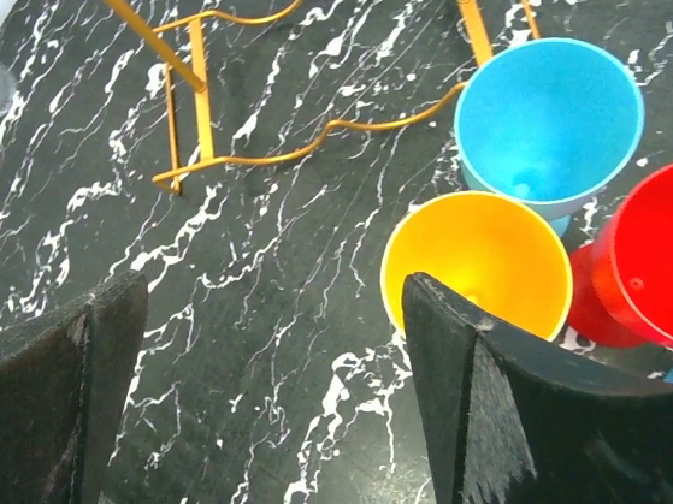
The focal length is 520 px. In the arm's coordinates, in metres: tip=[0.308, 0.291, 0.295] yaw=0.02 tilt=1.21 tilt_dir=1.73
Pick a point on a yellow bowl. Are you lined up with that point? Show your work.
Yellow bowl: at (473, 238)
Where the gripper would land if it went straight down: (407, 347)
Gap right in the image ≈ 0.056 m
Gap up in the image ≈ 0.047 m
Image right, in the arm's axes = (cos(yaw), sin(yaw)) = (cos(0.02), sin(0.02)) = (1.000, 0.020)
Image up, in the arm's axes = (-sin(yaw), cos(yaw)) = (-0.020, 1.000)
Move = gap right × image right + gap up × image up = 0.056 × (1.000, 0.020) + 0.047 × (-0.020, 1.000) = (0.055, 0.048) m
Goal = tip + move = (0.308, 0.291) + (0.055, 0.048) = (0.363, 0.339) m
Length of the move = √(0.055² + 0.048²) = 0.073 m
Lined up (within 0.02 m)? 0.073 ≥ 0.02, so no
